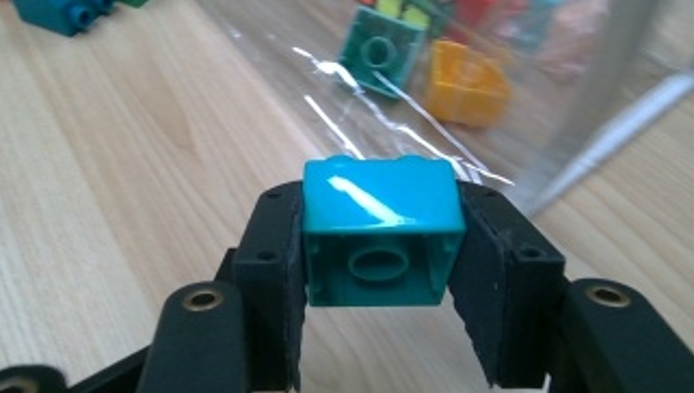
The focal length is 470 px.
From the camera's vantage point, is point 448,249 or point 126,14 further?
point 126,14

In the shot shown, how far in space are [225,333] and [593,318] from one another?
4.9 cm

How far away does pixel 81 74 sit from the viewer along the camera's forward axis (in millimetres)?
205

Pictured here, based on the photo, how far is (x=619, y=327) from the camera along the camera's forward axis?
6.3cm

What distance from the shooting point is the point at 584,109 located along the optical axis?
134 millimetres

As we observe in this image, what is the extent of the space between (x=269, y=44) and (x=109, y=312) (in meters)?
0.14

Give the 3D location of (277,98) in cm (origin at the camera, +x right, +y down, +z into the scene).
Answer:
(-3.1, -4.4, 20.9)

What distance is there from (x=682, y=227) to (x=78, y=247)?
22.8cm

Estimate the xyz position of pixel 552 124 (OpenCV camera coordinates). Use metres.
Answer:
(0.095, -0.034, 0.218)

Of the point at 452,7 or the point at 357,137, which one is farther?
the point at 452,7

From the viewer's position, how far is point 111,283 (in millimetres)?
151

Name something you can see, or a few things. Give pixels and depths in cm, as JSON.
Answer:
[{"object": "teal-green block", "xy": [379, 52], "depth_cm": 20.5}]

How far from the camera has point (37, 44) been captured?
0.21 metres

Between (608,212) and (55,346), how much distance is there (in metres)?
0.20

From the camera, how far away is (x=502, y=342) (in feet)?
0.25

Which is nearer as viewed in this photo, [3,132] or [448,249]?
[448,249]

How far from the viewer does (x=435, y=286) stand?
9.7cm

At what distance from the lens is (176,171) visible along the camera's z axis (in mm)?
180
